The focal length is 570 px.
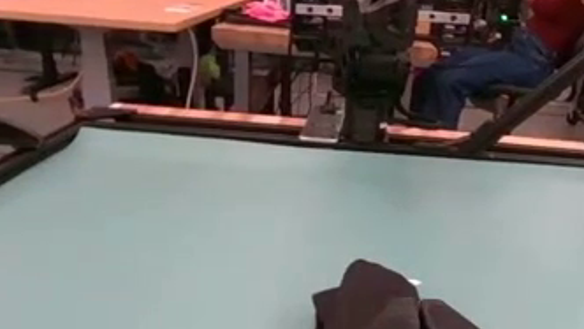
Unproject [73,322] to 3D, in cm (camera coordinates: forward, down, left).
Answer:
(42.3, 11.5, 15.7)

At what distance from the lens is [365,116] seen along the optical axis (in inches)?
29.73

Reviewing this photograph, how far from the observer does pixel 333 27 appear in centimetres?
62.1

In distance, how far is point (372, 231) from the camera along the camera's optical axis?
22.32 inches

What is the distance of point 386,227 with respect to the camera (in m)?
0.572

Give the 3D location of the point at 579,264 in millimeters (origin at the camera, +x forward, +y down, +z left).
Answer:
(507, 94, -274)

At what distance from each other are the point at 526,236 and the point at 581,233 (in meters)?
0.068

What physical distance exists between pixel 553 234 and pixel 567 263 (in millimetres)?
62

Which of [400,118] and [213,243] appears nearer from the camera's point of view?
[213,243]

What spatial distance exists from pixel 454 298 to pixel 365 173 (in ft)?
0.938

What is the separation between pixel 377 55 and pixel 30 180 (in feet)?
1.320

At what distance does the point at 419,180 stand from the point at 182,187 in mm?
285

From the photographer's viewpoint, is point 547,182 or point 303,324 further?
point 547,182

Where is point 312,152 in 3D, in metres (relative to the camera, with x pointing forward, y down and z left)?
(0.783, -0.016, -0.029)

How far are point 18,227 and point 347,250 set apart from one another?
305mm

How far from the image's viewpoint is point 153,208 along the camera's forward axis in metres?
0.605

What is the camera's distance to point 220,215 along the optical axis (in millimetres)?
590

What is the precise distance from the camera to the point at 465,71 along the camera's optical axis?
2323 mm

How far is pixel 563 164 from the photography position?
776mm

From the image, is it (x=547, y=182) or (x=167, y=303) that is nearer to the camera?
(x=167, y=303)

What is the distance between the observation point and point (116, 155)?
0.749m
